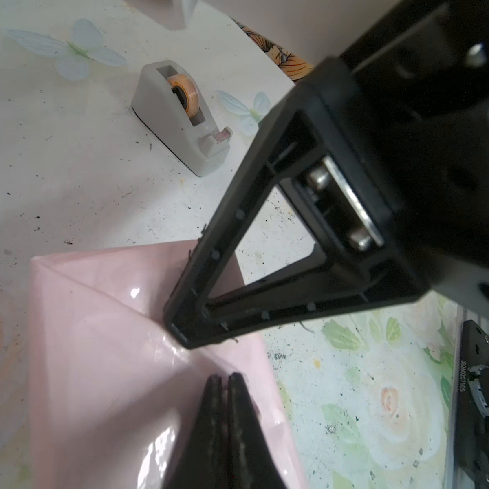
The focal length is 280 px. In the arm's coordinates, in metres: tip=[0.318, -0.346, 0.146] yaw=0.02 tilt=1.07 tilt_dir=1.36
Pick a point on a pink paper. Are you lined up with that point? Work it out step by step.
Pink paper: at (118, 381)
Going straight down, the gripper lands at: (150, 408)
Gap right in the picture ≈ -0.035 m
Gap up in the picture ≈ 0.004 m
Picture right, in the arm's axes = (cos(yaw), sin(yaw)) = (cos(0.02), sin(0.02)) = (1.000, 0.020)
Picture up, in the arm's axes = (-sin(yaw), cos(yaw)) = (-0.020, 1.000)
Move = gap right × picture right + gap up × picture up = -0.035 × (1.000, 0.020) + 0.004 × (-0.020, 1.000) = (-0.035, 0.003) m
Goal = tip + move = (0.318, -0.346) + (-0.035, 0.003) = (0.283, -0.343) m
Distance to move = √((-0.035)² + 0.003²) = 0.035 m
Lined up (within 0.02 m)? 0.035 ≥ 0.02, so no
